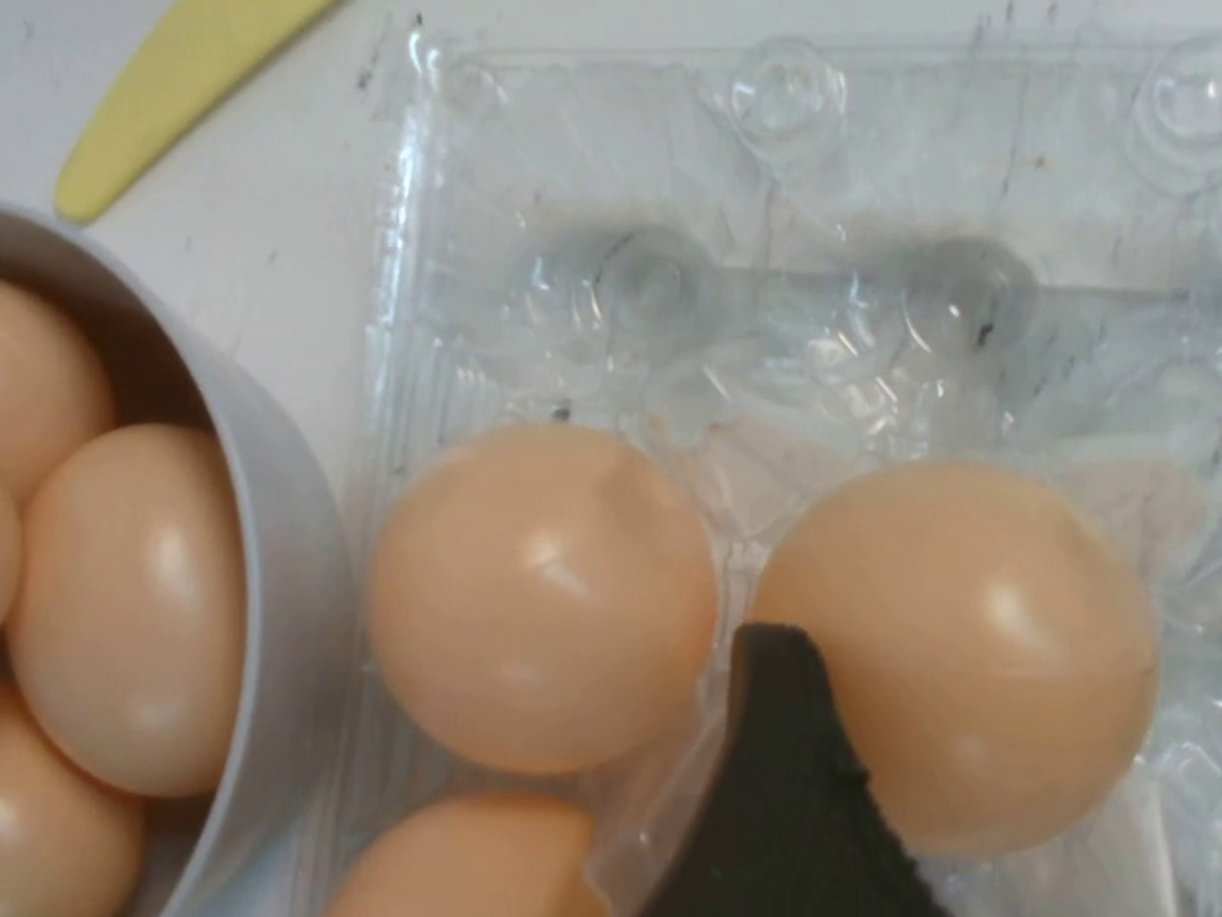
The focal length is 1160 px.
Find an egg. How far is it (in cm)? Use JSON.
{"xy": [982, 625], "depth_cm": 12.1}
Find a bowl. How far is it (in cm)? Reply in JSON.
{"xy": [172, 377], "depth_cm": 18.4}
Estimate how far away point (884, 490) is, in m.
0.136
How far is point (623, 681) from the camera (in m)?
0.137
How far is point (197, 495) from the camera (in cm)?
15.4
